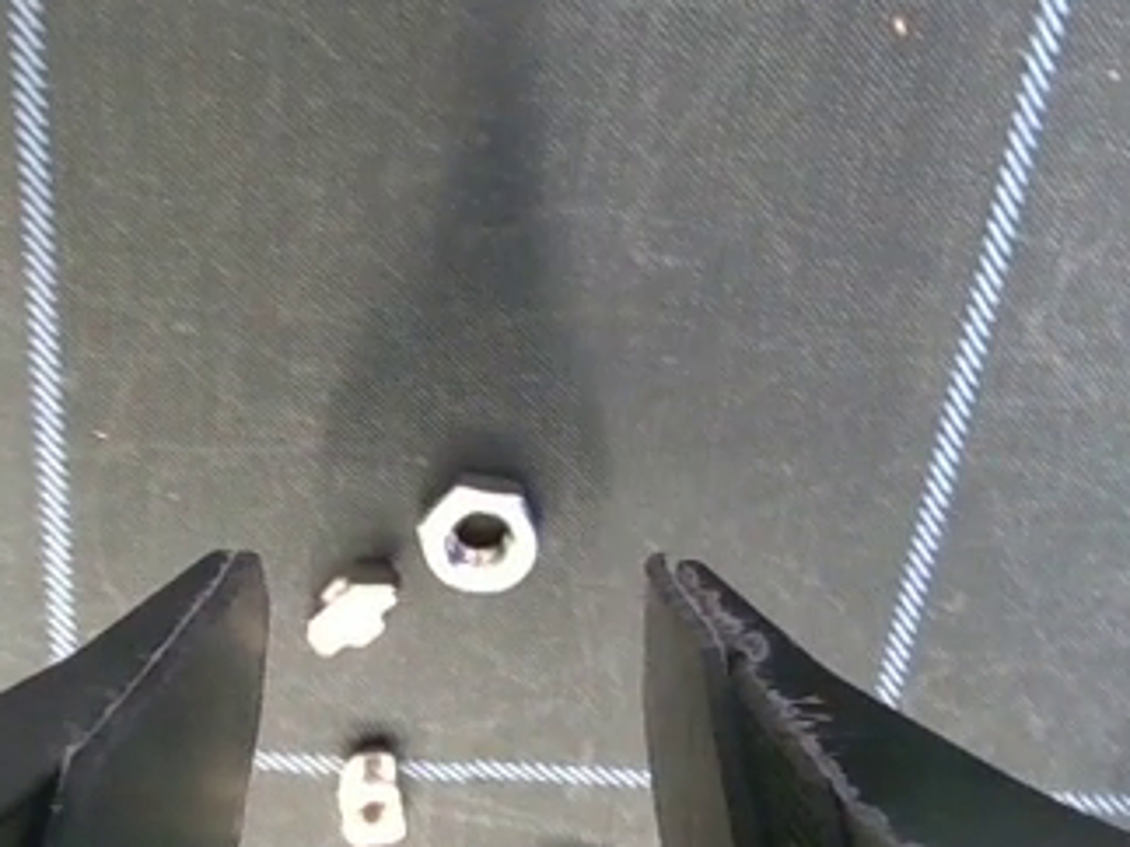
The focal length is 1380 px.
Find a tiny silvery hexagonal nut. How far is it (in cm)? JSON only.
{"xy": [372, 806], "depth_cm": 18.6}
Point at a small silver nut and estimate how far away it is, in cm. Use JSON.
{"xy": [481, 540], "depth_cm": 16.9}
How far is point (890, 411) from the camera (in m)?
0.163
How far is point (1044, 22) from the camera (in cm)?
14.5
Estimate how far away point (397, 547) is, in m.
0.171
